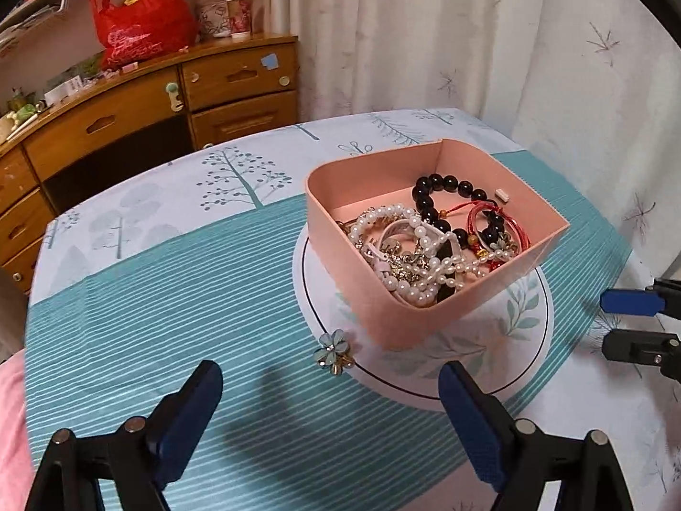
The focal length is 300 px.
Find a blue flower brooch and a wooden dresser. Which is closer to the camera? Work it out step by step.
Blue flower brooch: pixel (335, 352), depth ≈ 15.6 cm
Wooden dresser: pixel (138, 119), depth ≈ 56.9 cm
Comparison: 15.6 < 56.9
Closer: blue flower brooch
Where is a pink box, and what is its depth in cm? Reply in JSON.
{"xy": [405, 310], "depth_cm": 12.9}
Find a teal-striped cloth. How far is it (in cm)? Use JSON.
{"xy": [162, 296], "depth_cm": 18.0}
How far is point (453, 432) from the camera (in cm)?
13.4
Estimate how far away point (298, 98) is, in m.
0.807
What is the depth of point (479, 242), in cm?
19.5
